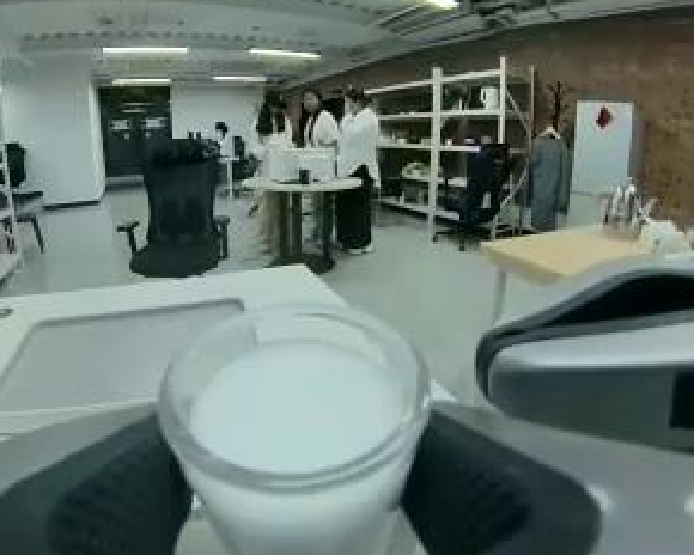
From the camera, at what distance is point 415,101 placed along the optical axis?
3.97 m

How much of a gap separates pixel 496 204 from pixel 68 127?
516.6 centimetres

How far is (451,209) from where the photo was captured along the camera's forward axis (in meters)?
3.28

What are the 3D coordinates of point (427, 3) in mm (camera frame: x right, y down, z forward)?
(903, -2770, 3078)

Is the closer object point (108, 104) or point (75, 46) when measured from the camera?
point (75, 46)

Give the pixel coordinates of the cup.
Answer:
(293,436)

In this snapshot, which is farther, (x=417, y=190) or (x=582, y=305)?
(x=417, y=190)

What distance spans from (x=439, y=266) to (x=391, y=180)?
187.9 centimetres

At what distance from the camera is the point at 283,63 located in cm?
434.0

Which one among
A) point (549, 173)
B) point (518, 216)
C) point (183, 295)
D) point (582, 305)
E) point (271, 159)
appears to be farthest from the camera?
point (518, 216)

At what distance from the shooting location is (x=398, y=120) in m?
4.18

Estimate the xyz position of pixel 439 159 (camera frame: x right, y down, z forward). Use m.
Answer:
(1.016, -1.260, 3.745)

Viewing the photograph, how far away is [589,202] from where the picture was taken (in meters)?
2.59

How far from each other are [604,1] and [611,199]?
2570 mm

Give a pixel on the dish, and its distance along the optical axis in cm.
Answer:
(111,355), 40.4 cm

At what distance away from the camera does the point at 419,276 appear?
2623mm

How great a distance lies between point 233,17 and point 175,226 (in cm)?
308.3

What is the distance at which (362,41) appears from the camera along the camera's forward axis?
4.12 meters

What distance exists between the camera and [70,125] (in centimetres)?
367.3
